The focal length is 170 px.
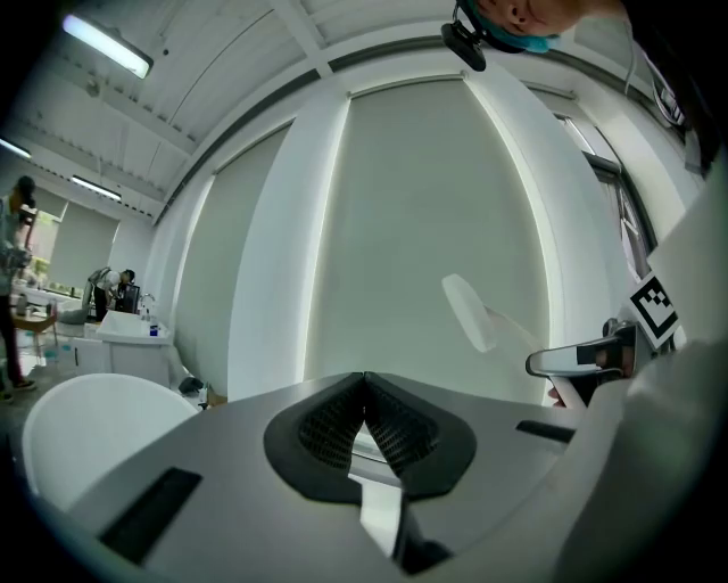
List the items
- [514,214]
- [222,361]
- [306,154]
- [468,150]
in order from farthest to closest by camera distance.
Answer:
[222,361], [306,154], [468,150], [514,214]

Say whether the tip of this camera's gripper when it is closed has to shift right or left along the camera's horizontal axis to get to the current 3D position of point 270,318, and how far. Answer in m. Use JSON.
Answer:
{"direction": "left", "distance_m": 0.315}

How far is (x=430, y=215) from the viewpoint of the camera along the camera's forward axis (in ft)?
1.85

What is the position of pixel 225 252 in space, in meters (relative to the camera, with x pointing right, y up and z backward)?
(-0.978, 0.271, -1.025)

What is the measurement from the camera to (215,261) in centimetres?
106.1

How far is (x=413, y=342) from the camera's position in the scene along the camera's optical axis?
510mm

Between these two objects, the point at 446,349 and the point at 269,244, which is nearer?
the point at 446,349

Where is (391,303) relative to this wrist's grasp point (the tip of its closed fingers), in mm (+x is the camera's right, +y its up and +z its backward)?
(87, 10, -444)

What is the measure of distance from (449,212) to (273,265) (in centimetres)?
65.3

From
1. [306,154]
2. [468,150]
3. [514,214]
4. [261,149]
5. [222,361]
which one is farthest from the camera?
[261,149]

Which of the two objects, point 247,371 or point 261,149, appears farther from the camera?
point 261,149

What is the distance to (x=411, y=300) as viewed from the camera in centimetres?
53.6

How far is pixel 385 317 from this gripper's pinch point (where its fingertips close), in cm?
45.0

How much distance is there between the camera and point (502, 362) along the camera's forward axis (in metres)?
0.41

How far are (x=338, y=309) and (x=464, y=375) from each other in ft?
1.53

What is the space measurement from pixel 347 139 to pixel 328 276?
817 millimetres

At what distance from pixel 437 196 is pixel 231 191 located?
165.8cm

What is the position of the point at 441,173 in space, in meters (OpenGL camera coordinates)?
(0.317, 0.466, -0.576)

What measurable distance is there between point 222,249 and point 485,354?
1608mm

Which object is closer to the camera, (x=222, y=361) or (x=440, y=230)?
(x=440, y=230)

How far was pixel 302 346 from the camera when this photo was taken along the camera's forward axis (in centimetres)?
62.3

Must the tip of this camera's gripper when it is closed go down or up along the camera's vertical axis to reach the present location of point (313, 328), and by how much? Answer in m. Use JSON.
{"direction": "down", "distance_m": 0.093}

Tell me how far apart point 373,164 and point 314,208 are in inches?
13.65

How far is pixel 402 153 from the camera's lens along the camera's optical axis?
0.66 meters

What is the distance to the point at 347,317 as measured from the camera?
59.5cm

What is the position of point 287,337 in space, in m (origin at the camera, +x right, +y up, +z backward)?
(-0.266, -0.168, -0.567)

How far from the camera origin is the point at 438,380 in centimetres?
46.1
